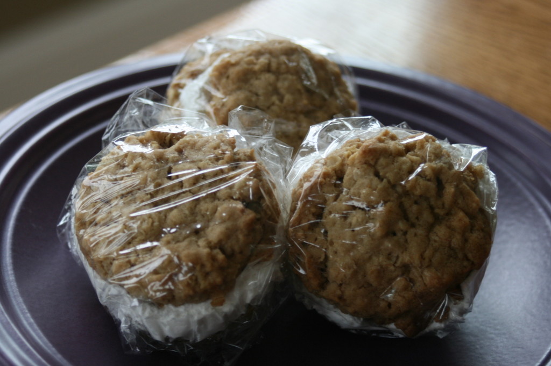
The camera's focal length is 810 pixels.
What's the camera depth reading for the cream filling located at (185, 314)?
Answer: Roughly 28.4 centimeters from the viewpoint.
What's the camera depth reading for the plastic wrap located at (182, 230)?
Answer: Roughly 28.5 centimeters from the viewpoint.
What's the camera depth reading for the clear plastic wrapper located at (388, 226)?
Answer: Roughly 29.0 centimeters from the viewpoint.
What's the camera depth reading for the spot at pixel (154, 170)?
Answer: Roughly 29.7 centimeters from the viewpoint.
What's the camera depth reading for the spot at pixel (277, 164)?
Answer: Roughly 31.8 centimeters from the viewpoint.
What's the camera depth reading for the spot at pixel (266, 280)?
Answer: Roughly 29.5 centimeters from the viewpoint.
